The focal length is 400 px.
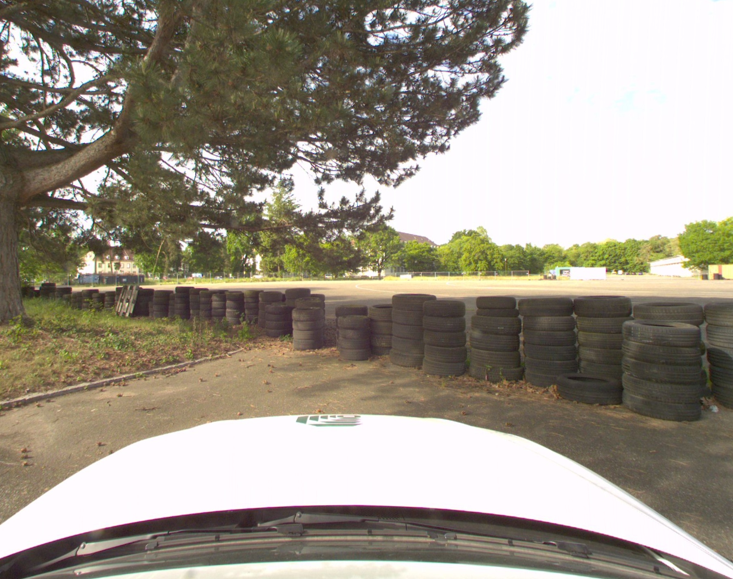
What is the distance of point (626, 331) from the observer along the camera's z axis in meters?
4.59

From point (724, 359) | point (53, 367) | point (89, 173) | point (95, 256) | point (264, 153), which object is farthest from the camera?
point (95, 256)

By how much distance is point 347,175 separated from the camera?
30.3ft

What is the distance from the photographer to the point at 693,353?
4.42 metres

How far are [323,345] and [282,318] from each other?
5.42ft

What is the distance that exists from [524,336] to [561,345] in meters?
0.44

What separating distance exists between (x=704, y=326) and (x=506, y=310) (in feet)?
6.67

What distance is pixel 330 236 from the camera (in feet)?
36.5

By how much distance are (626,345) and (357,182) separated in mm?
6176

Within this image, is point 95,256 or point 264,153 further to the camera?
point 95,256

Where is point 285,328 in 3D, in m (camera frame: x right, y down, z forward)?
(-2.00, 0.92, 9.42)

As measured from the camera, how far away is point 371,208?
37.4 ft

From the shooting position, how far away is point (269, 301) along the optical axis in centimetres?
1087

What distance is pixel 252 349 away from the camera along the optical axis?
316 inches

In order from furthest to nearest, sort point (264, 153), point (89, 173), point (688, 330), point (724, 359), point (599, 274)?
point (599, 274) → point (89, 173) → point (724, 359) → point (688, 330) → point (264, 153)

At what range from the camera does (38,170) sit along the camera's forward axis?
277 inches

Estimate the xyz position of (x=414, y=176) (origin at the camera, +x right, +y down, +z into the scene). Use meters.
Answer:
(1.08, -2.63, 9.30)

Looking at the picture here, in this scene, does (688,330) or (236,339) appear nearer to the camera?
(688,330)

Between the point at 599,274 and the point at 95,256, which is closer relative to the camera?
the point at 95,256

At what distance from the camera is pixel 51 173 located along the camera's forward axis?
699 centimetres

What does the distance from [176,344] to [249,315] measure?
13.6 ft

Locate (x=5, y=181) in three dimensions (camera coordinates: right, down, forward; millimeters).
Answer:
(-6865, -2005, 6673)

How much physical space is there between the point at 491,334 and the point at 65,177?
8.18 meters
